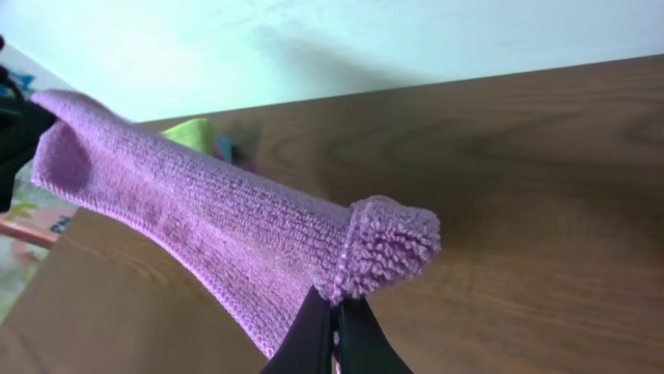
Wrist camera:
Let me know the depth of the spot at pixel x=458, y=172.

36.3 centimetres

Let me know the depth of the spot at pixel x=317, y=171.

47.3 centimetres

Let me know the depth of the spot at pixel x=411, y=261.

8.9 centimetres

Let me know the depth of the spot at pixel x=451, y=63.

43.3 centimetres

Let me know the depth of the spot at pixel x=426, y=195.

36.8 centimetres

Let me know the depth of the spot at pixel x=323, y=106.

54.2 centimetres

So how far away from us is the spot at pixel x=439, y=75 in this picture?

45.1 centimetres

